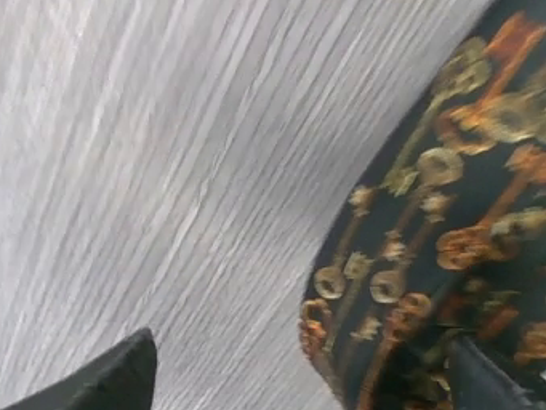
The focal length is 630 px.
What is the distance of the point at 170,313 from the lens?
210mm

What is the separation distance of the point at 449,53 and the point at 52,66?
4.56 inches

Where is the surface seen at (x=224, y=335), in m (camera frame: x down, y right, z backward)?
(0.042, -0.015, -0.203)

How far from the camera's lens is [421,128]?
5.59 inches

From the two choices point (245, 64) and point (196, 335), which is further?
point (196, 335)

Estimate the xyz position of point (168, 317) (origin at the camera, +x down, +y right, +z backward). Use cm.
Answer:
(3.8, -3.5, -21.1)

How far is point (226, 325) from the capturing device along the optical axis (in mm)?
202

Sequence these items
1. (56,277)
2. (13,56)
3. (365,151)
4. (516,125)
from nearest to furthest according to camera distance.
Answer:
(516,125)
(365,151)
(13,56)
(56,277)

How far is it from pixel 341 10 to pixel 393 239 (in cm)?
5.5

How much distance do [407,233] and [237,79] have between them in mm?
62

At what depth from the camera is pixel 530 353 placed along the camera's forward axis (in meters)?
0.140

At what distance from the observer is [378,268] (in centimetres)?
14.5

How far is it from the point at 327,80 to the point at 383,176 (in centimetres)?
3.0

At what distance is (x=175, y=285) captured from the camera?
204 mm

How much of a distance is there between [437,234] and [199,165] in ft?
0.249

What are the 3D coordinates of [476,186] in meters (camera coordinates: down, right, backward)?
(-0.004, 0.045, -0.136)

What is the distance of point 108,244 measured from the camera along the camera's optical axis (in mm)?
211

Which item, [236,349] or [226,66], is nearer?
[226,66]

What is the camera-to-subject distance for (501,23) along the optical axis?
131 mm

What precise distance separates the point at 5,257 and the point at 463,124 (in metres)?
0.173

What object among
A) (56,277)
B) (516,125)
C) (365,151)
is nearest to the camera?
(516,125)

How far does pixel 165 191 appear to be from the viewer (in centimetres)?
19.2

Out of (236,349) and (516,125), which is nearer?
(516,125)
